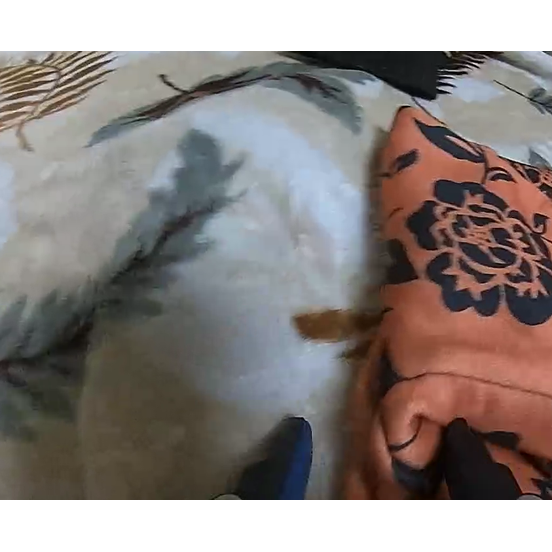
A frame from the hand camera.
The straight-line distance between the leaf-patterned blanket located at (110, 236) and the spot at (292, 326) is 70 mm.
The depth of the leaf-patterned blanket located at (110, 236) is 130 mm.
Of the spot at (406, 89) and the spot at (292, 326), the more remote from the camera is the spot at (406, 89).
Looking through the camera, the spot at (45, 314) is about 135 mm away.
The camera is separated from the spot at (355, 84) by 233 mm.
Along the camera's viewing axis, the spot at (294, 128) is 164 mm out.
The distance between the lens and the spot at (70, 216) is 159 mm.
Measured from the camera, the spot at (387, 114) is 227 mm away.
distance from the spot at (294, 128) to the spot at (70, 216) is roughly 103 mm
